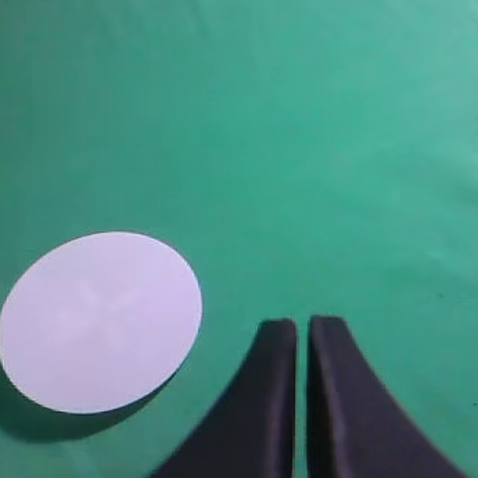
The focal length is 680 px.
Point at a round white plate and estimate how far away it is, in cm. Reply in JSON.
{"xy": [100, 322], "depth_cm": 40.1}
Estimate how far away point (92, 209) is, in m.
0.464
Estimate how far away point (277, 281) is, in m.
0.409
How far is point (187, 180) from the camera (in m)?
0.468
